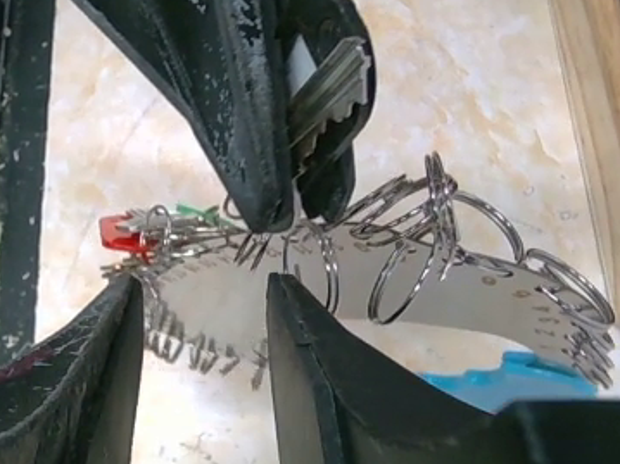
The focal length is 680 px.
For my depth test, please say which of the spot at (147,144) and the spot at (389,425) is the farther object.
the spot at (147,144)
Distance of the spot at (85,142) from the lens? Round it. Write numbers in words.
sixteen inches
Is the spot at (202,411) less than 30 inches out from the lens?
yes
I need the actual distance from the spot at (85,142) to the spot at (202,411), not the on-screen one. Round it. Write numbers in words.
seven inches
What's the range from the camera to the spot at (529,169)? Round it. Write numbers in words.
seventeen inches
